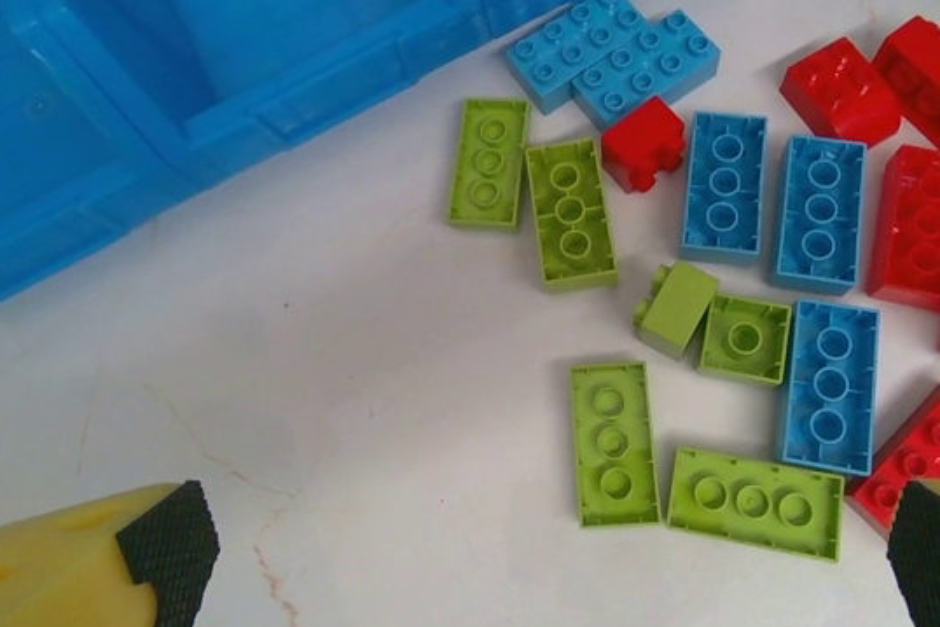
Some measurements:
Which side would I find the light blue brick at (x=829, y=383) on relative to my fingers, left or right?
My answer: right.

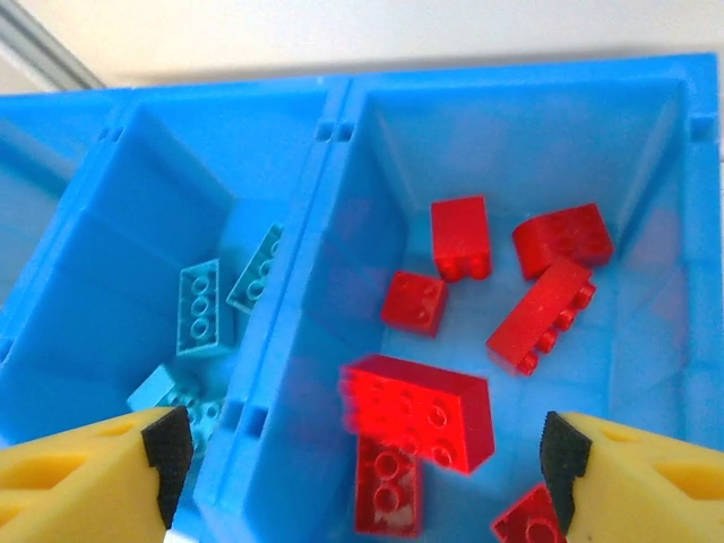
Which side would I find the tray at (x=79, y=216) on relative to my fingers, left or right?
My answer: left.

